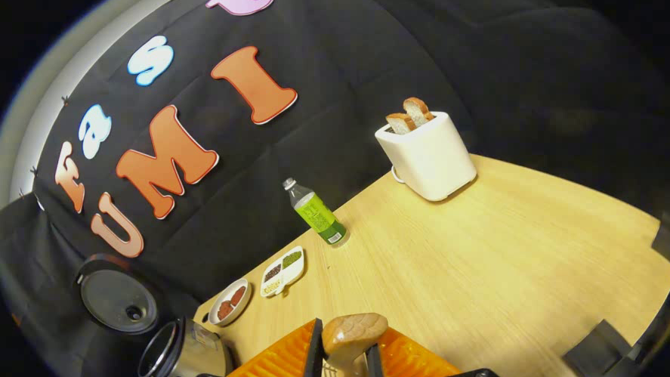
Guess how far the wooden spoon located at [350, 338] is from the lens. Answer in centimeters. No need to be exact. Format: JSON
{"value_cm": 10}
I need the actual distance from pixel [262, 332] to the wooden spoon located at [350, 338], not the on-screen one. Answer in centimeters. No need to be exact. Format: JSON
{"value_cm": 45}
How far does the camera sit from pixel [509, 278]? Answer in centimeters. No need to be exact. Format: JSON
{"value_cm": 21}
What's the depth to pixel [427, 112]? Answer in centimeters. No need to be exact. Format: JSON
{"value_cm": 39}
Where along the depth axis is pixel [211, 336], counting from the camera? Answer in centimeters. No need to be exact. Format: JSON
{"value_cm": 36}
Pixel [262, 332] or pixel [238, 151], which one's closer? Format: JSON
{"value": "pixel [262, 332]"}
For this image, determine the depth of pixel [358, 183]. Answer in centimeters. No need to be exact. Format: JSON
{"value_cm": 78}
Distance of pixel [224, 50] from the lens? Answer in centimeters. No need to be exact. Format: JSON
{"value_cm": 60}
